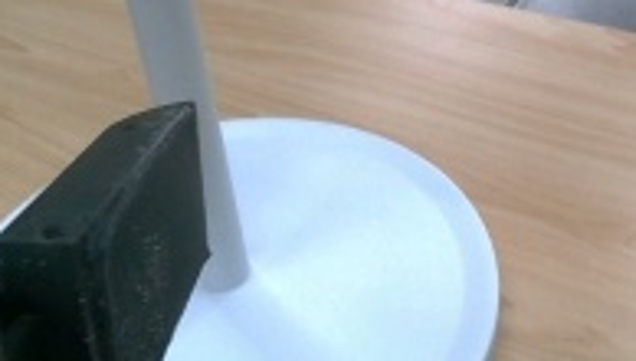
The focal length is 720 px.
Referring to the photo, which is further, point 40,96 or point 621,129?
point 40,96

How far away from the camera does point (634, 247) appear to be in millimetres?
289

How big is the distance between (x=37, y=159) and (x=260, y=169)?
11.9cm

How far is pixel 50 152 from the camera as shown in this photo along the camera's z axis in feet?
1.229

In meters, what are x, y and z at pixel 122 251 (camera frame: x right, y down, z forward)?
(-0.020, 0.007, 0.077)

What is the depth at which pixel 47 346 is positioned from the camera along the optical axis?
7.4 cm

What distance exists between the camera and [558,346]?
257 millimetres

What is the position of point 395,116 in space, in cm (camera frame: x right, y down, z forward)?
(4.2, -3.4, 37.8)

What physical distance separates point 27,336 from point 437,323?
7.96 inches

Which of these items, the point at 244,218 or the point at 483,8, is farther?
the point at 483,8

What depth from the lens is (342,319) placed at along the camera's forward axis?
26.3 centimetres

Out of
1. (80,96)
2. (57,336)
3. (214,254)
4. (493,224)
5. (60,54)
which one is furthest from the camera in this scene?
(60,54)

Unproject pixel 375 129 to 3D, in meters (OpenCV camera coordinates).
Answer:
(0.031, -0.027, 0.370)

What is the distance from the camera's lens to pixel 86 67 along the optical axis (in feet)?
1.455

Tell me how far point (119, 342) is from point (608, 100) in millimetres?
353

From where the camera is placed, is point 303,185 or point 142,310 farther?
point 303,185

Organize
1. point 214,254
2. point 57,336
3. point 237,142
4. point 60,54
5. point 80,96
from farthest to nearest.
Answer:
1. point 60,54
2. point 80,96
3. point 237,142
4. point 214,254
5. point 57,336

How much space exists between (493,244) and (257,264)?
0.323 feet

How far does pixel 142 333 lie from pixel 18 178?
1.001 feet

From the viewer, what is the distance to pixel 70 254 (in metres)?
0.070

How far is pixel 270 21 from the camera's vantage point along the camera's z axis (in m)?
0.475

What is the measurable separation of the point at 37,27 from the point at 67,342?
464mm

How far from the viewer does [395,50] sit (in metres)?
0.432
